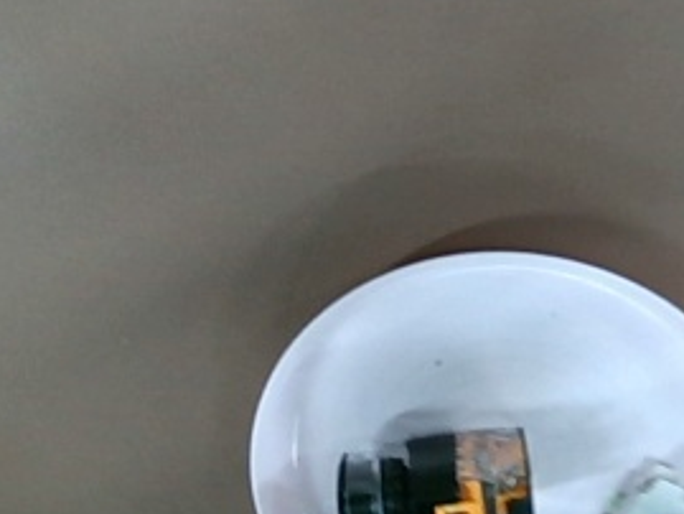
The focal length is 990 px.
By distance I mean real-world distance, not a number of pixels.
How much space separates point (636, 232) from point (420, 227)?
0.239 ft

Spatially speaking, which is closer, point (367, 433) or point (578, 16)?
point (578, 16)

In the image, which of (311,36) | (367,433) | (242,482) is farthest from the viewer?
(242,482)

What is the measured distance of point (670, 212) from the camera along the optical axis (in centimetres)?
31.4

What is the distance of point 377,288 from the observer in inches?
13.07

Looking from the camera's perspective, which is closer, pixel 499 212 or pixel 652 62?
pixel 652 62

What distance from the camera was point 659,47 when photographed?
29.5 cm

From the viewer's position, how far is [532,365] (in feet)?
1.129

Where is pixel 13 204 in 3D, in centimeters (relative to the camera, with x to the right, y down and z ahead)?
(-11.4, -1.9, 36.4)

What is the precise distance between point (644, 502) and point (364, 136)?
0.523 feet

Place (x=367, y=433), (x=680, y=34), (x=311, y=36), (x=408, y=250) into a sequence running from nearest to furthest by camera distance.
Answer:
1. (x=680, y=34)
2. (x=311, y=36)
3. (x=408, y=250)
4. (x=367, y=433)

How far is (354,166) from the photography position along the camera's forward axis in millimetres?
332

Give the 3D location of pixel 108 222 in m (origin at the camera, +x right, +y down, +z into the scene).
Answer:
(-0.081, -0.012, 0.359)

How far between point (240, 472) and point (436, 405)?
0.084 m

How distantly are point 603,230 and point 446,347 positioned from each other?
0.070m

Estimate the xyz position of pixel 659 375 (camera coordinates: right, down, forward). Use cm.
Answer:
(11.1, 4.1, 33.4)

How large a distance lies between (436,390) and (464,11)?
0.135 meters

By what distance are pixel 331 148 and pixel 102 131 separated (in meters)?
0.079

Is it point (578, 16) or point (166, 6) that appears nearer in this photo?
point (578, 16)

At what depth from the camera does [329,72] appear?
321 millimetres

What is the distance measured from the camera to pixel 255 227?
1.143 ft

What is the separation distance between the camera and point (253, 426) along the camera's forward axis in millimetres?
380

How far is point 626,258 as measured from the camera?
0.324 metres
